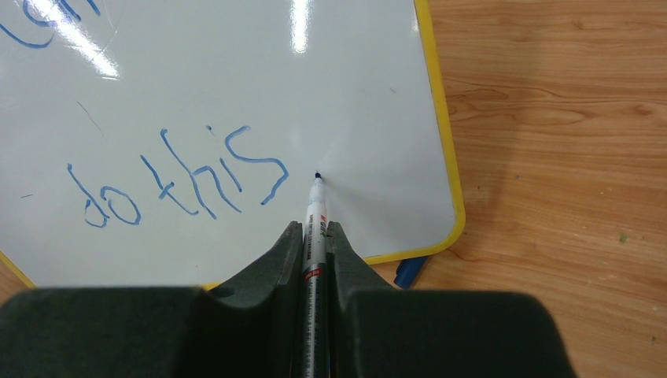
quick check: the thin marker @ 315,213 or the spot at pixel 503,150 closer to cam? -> The thin marker @ 315,213
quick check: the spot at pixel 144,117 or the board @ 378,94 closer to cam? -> The board @ 378,94
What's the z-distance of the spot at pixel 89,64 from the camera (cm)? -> 17.6 cm
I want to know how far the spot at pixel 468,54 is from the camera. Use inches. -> 11.1 in
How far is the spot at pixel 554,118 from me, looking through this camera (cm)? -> 23.7 cm
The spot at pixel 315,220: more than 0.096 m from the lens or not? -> Yes
